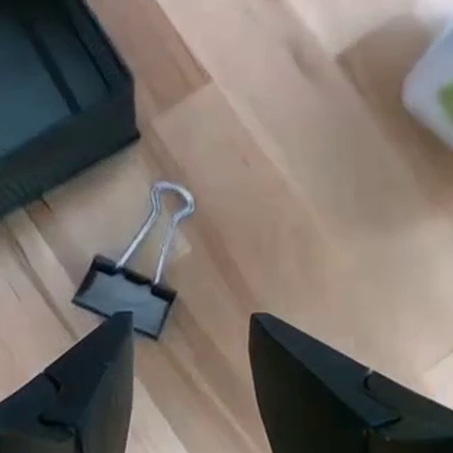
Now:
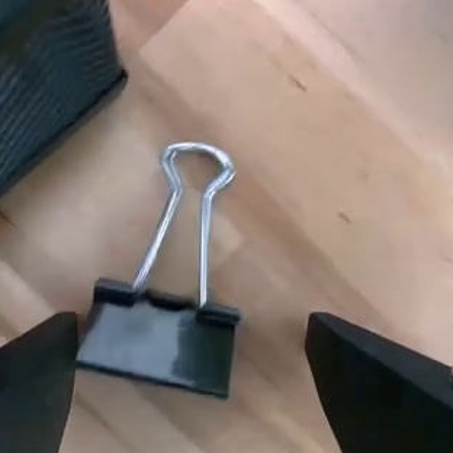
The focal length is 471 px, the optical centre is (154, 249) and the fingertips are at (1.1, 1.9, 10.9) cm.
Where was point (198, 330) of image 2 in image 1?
[150, 297]
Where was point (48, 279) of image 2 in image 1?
[65, 249]
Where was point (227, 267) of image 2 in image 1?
[176, 264]
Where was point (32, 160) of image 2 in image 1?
[73, 175]
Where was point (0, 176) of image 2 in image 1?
[51, 181]
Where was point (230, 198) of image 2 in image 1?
[188, 223]
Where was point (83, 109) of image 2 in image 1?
[109, 151]
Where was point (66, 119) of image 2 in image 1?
[98, 155]
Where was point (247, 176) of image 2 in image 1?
[201, 212]
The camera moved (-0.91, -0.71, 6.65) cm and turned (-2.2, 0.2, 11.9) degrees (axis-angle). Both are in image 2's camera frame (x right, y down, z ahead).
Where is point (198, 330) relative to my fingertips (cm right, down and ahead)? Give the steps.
Match in image 1: (150, 297)
Lens distortion: small
Corrected for the turn = (150, 297) rotated by (2.2, -0.2, -11.9) degrees = (156, 279)
Shift in y = 279 - 330 = -51 px
Pixels from centre = 279 - 249 = 30 px
Depth = (focal length * move down - pixels from centre * move ahead) / shift = (471 * (-0.71) - 30 * 6.65) / (-51) = (-334.41 - 199.5) / (-51) = -533.91 / (-51) = 10.5 cm
Right of the camera = (x - centre x) * depth / focal length = (198 - 154) * 10.5 / 471 = 1.0 cm
Down from the camera = (y - centre y) * depth / focal length = (330 - 249) * 10.5 / 471 = 1.8 cm
Offset = (right, down, depth) - fingertips = (1.0, 1.8, 10.5) - (1.1, 1.9, 10.9) = (-0.1, -0.1, -0.4) cm
Would closing now pinch that exact spot? yes
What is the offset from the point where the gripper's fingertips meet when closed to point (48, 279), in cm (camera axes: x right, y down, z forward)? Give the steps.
Match in image 1: (65, 249)
Lens distortion: small
Corrected for the turn = (65, 249) rotated by (2.2, -0.2, -11.9) degrees = (63, 250)
Shift in y = 250 - 279 = -29 px
Pixels from centre = 250 - 249 = 1 px
Depth = (focal length * move down - pixels from centre * move ahead) / shift = (471 * (-0.71) - 1 * 6.65) / (-29) = (-334.41 - 6.65) / (-29) = -341.06 / (-29) = 11.8 cm
Right of the camera = (x - centre x) * depth / focal length = (48 - 154) * 11.8 / 471 = -2.7 cm
Down from the camera = (y - centre y) * depth / focal length = (279 - 249) * 11.8 / 471 = 0.8 cm
Offset = (right, down, depth) - fingertips = (-2.7, 0.8, 11.8) - (1.1, 1.9, 10.9) = (-3.8, -1.1, 0.9) cm
Would closing now pinch that exact spot? maybe
